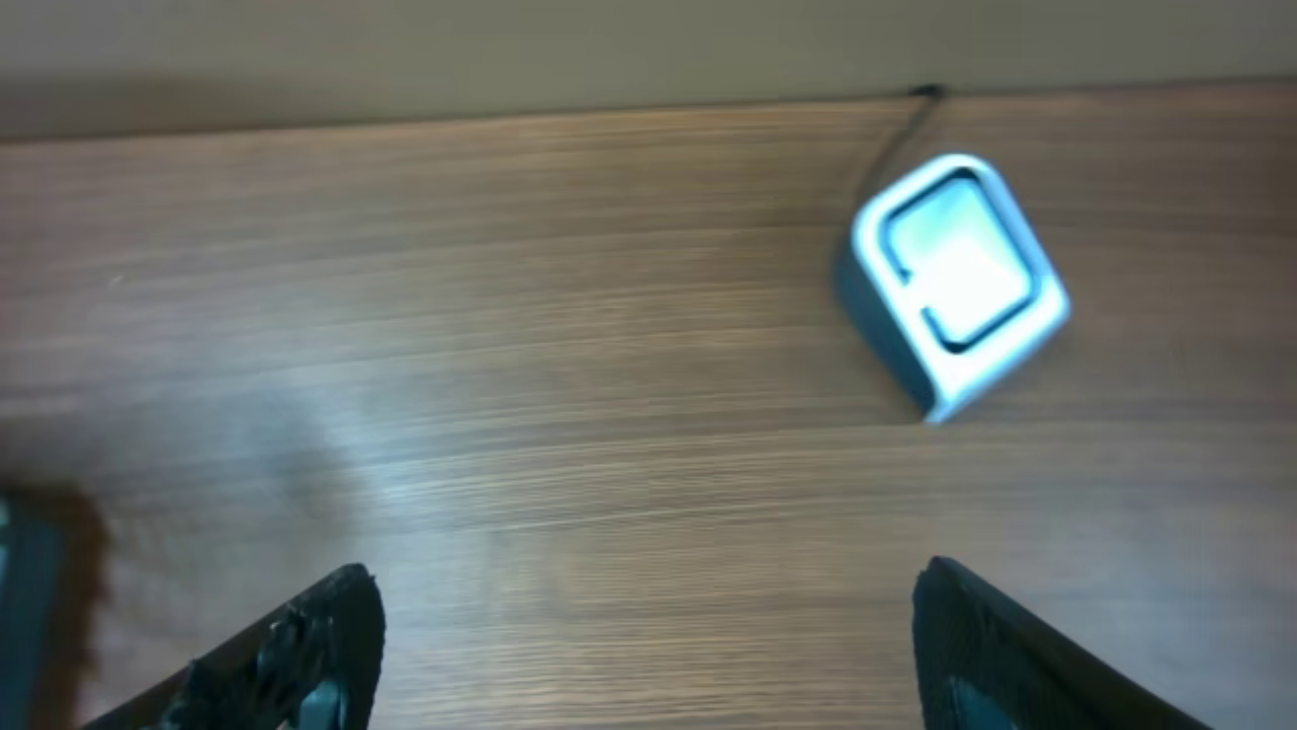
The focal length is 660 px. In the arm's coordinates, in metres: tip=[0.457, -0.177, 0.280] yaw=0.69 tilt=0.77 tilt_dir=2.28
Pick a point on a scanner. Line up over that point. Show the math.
Scanner: at (953, 284)
Where the gripper would land: (656, 586)
Gap right in the picture: about 0.153 m
Gap up in the picture: about 0.148 m
Picture right, in the arm's axes = (cos(yaw), sin(yaw)) = (cos(0.69), sin(0.69)) = (0.771, 0.637)
Picture up, in the arm's axes = (-sin(yaw), cos(yaw)) = (-0.637, 0.771)
Move = gap right * picture right + gap up * picture up = 0.153 * (0.771, 0.637) + 0.148 * (-0.637, 0.771) = (0.024, 0.212) m
Target = tip + move = (0.457, -0.177) + (0.024, 0.212) = (0.481, 0.035) m
Length of the move = sqrt(0.024^2 + 0.212^2) = 0.213 m
Already lined up (within 0.02 m)? 0.213 >= 0.02, so no
